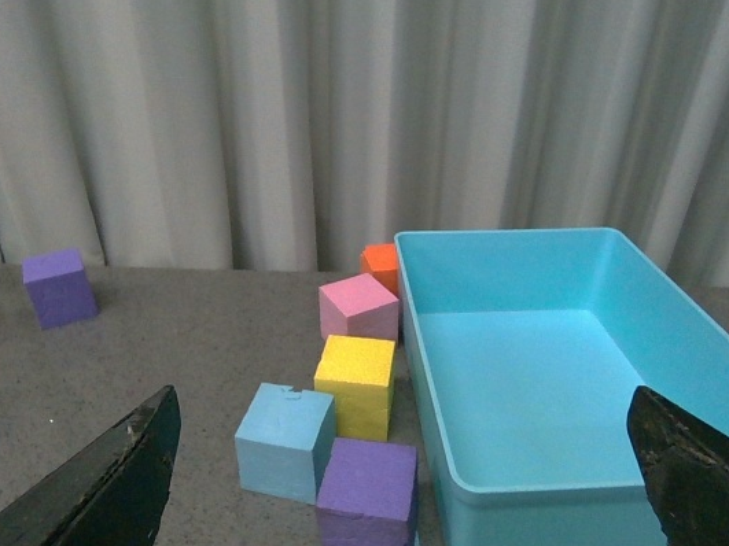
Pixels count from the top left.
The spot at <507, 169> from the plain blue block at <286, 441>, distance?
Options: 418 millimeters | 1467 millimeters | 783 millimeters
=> 418 millimeters
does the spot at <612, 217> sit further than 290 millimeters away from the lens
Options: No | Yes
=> Yes
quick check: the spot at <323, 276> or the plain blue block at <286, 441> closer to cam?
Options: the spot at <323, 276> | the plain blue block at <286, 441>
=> the plain blue block at <286, 441>
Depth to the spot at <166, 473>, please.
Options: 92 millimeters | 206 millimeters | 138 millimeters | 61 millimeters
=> 92 millimeters
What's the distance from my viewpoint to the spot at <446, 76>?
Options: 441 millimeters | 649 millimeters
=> 649 millimeters
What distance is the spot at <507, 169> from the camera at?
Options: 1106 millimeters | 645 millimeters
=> 645 millimeters
